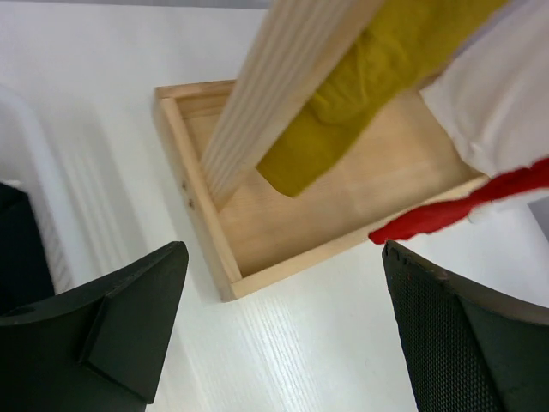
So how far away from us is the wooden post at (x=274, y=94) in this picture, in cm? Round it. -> It's 20cm away.
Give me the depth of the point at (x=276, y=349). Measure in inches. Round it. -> Roughly 14in.
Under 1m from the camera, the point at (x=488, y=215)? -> yes
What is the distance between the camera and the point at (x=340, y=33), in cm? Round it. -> 15cm, roughly.
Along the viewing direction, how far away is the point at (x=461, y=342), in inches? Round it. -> Somewhere near 3in.
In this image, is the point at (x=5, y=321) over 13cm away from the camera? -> no
